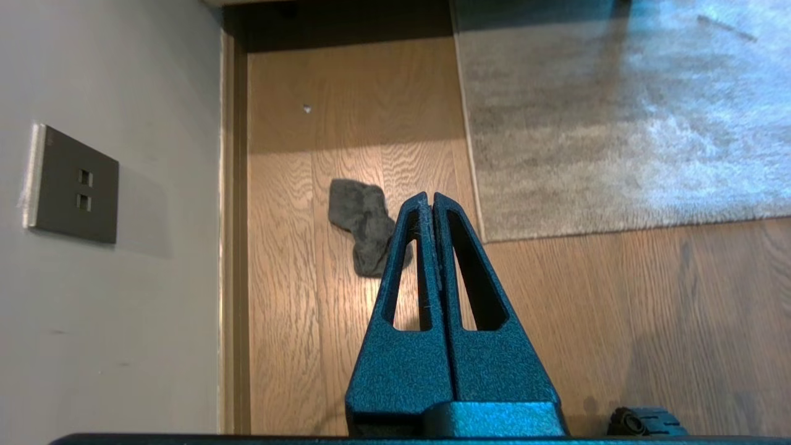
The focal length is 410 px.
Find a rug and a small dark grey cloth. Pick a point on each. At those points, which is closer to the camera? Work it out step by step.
Rug: pixel (627, 93), depth ≈ 73.1 cm
Small dark grey cloth: pixel (358, 209), depth ≈ 63.9 cm
Comparison: 63.9 < 73.1
Answer: small dark grey cloth
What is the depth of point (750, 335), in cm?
65.4
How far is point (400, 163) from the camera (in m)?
0.723
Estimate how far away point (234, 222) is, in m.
0.655
